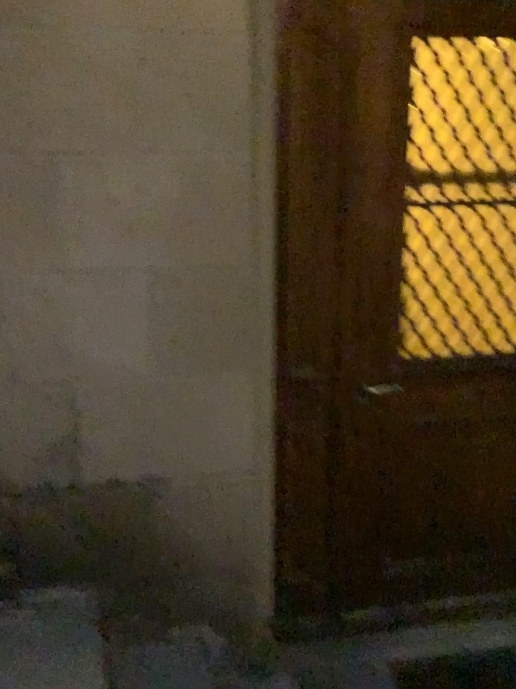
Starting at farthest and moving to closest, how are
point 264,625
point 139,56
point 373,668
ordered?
1. point 373,668
2. point 264,625
3. point 139,56

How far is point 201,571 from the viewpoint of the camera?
2440 millimetres

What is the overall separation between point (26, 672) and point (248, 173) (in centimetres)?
140

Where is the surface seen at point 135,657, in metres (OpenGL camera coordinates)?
(-0.34, -0.88, -2.34)

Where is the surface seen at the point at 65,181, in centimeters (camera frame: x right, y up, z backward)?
(-50, 42, -216)

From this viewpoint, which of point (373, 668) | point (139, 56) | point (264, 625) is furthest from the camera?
point (373, 668)

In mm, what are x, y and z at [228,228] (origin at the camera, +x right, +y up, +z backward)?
(-79, 319, -2277)

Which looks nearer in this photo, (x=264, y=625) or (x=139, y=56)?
(x=139, y=56)

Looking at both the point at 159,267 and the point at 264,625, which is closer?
the point at 159,267

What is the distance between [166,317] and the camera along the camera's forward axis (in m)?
2.28

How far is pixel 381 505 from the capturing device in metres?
2.99

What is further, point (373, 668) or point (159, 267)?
point (373, 668)

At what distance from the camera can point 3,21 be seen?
2055 mm

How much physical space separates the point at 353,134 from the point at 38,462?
4.44 ft

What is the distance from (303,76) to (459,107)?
55 centimetres

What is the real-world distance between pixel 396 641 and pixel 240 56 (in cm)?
209

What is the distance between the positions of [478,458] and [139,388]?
1.31m

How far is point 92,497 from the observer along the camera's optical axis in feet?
7.66

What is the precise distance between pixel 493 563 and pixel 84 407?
1691 millimetres

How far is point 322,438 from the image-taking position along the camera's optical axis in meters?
2.81

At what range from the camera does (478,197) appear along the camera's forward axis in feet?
9.01

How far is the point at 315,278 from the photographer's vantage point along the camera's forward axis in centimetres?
264

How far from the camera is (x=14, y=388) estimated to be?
2241 millimetres
